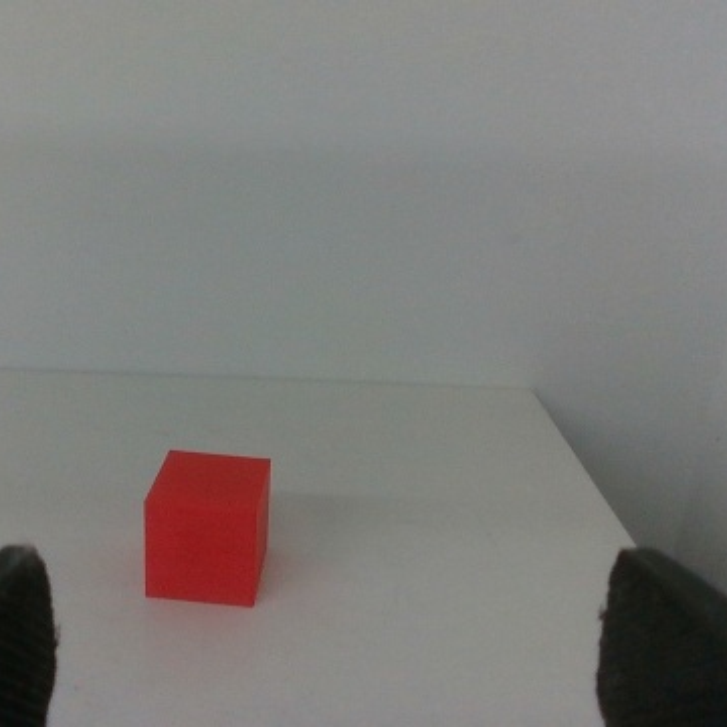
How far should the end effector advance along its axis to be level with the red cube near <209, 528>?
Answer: approximately 10.0 in
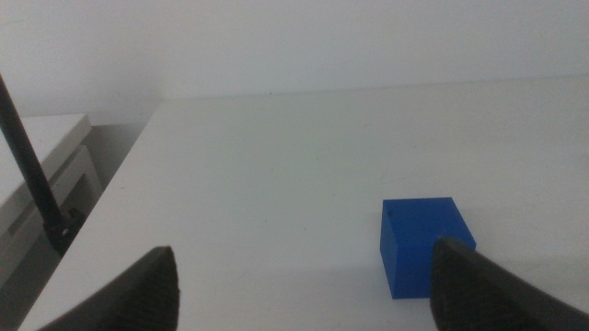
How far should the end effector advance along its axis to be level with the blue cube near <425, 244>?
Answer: approximately 5.3 in
